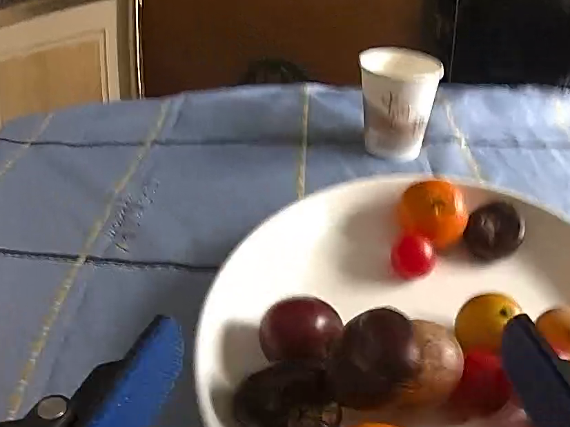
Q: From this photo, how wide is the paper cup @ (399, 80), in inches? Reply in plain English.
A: The breadth of the paper cup @ (399, 80) is about 2.4 inches.
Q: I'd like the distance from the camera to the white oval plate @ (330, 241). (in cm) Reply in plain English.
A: Relative to the camera, the white oval plate @ (330, 241) sits at a depth of 26.7 centimeters.
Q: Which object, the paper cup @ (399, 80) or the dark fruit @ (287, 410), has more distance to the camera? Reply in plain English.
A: In this photo, of the paper cup @ (399, 80) and the dark fruit @ (287, 410), the more distant one is the paper cup.
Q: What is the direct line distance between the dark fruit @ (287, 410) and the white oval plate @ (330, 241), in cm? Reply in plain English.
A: The real-world distance between the dark fruit @ (287, 410) and the white oval plate @ (330, 241) is approximately 12.8 centimeters.
